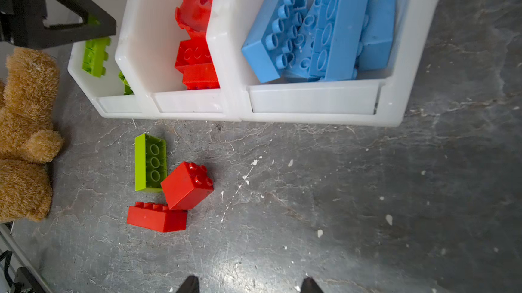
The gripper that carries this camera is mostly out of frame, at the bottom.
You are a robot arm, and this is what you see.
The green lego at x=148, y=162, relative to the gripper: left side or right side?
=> left
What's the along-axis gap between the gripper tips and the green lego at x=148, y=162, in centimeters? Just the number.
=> 15.6
